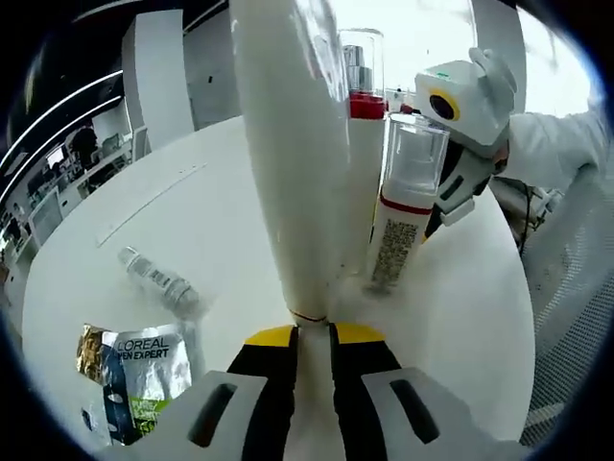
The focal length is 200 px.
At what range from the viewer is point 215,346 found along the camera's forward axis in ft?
0.377

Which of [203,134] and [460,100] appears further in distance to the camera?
[203,134]

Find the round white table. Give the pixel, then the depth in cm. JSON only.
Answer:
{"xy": [144, 192], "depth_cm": 32.1}

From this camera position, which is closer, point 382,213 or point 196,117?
point 382,213

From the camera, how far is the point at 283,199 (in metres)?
0.063

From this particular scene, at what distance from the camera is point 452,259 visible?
6.42 inches

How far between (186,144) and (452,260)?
81.2 cm

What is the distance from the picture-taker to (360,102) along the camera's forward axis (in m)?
0.076

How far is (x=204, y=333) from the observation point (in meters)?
0.122

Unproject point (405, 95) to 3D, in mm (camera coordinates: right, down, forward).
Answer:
(636, -912, 1041)

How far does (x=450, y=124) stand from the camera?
4.39 inches

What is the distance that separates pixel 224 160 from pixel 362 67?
38.4 cm

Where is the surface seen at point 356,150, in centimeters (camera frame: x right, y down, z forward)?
(2.1, -3.8, 8.9)

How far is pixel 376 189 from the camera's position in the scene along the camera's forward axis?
4.17 inches

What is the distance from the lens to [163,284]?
4.81 inches

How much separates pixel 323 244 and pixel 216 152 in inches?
19.35

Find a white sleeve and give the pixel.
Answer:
[552,144]

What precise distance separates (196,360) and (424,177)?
0.177m

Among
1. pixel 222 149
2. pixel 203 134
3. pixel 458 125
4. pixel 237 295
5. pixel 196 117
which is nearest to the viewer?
pixel 458 125

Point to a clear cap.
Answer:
(416, 154)
